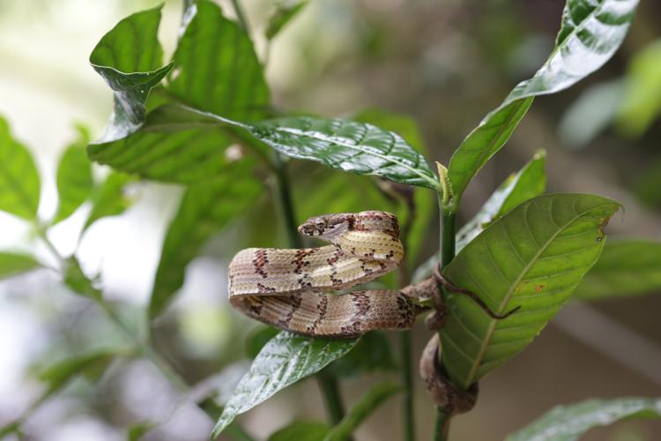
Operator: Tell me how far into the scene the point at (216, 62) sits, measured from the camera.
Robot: 44.1 cm
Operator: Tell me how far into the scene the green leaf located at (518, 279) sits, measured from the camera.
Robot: 36.0 cm
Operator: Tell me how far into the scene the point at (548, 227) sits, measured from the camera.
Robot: 34.7 cm
